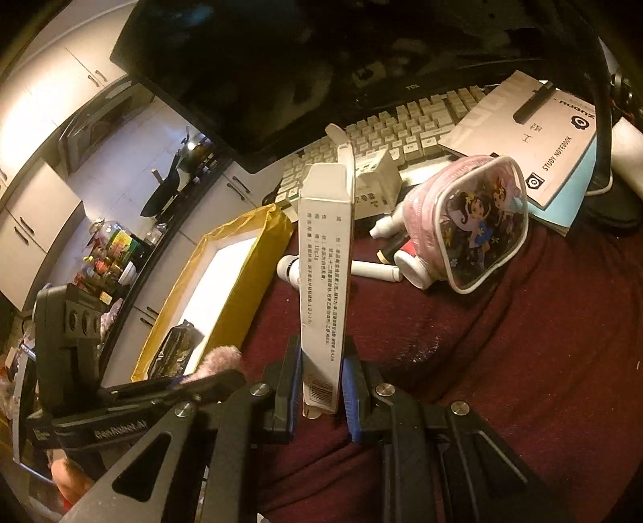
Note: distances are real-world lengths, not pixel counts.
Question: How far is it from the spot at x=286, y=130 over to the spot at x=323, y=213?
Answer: 36.6 cm

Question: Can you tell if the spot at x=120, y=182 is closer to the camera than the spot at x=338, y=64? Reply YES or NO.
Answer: NO

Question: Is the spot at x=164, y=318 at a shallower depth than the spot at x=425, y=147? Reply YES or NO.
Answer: NO

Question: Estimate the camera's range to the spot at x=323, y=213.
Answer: 7.9 cm

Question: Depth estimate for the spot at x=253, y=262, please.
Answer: 27.0 cm

